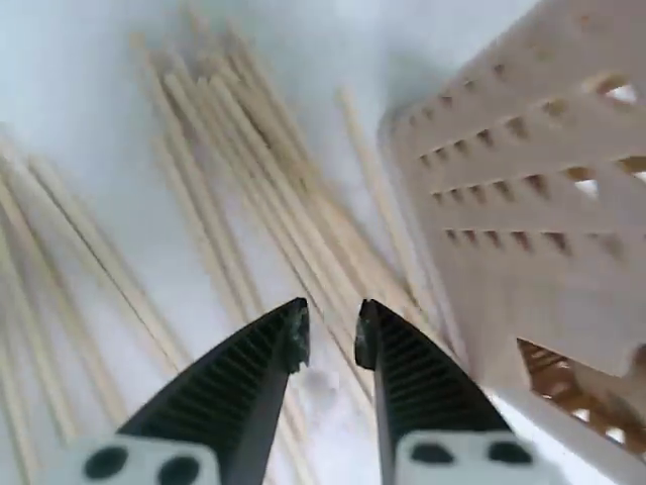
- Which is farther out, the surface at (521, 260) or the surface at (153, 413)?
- The surface at (521, 260)
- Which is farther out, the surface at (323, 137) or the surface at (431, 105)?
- The surface at (323, 137)
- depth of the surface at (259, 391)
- 9.7 centimeters
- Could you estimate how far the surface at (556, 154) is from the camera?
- 11.3 centimeters
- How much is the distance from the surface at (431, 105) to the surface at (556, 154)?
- 6.6 centimeters
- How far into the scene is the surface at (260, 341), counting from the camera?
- 11.5 centimeters
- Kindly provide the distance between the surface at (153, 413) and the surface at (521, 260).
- 11.1 centimeters
